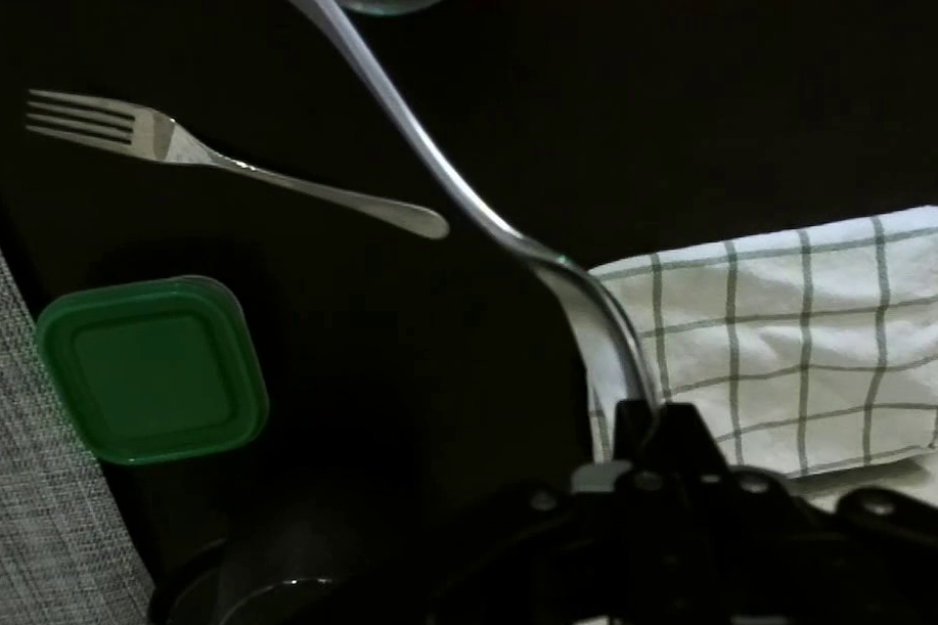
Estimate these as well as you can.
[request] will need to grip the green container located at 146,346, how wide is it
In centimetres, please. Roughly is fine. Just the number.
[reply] 9
